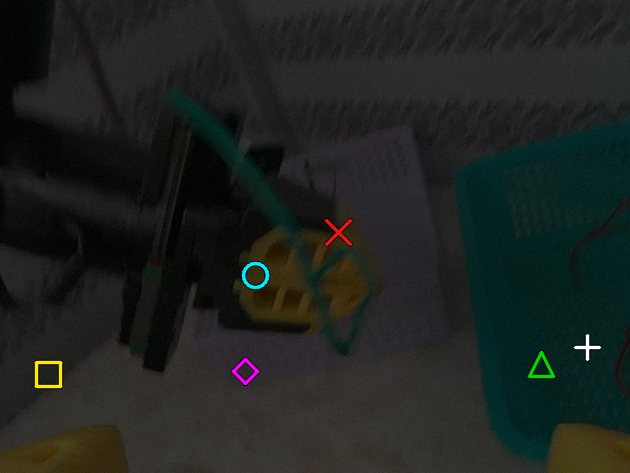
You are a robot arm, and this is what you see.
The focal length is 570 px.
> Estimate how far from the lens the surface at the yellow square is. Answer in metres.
0.775 metres
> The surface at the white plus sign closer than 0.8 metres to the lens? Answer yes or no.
yes
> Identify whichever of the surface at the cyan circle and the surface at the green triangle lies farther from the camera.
the surface at the green triangle
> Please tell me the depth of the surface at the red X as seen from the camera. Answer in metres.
0.221 metres
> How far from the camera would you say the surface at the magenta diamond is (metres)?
0.577 metres
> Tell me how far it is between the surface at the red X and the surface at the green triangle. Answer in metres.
0.339 metres
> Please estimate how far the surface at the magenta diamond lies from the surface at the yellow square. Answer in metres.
0.352 metres
